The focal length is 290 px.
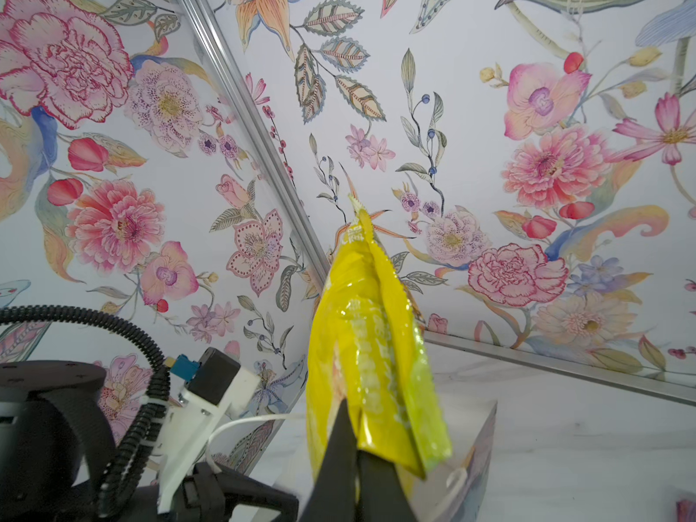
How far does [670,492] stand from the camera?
0.36 meters

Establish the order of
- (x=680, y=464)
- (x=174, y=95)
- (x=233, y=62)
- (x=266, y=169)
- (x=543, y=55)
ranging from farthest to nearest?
(x=266, y=169) > (x=233, y=62) > (x=174, y=95) > (x=680, y=464) > (x=543, y=55)

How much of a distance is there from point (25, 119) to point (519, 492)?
80.7 centimetres

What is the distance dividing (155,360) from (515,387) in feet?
1.82

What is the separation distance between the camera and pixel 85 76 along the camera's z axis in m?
0.41

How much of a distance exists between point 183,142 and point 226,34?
0.20m

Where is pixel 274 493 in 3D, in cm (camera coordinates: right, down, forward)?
(-5.9, 17.6, 24.7)

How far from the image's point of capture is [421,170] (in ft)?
1.59

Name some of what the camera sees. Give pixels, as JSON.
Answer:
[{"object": "yellow snack packet", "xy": [368, 344]}, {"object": "white cord handle", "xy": [271, 417]}]

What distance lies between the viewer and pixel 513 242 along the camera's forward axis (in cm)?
47.8

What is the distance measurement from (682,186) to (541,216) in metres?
0.14

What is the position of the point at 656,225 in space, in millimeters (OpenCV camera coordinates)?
(398, -43, 365)

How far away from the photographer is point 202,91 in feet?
1.75

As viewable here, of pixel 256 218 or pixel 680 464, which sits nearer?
pixel 680 464

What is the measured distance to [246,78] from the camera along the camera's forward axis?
1.831 ft

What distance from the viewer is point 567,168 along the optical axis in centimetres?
37.7

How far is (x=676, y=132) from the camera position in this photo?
0.998ft

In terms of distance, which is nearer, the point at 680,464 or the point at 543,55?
the point at 543,55
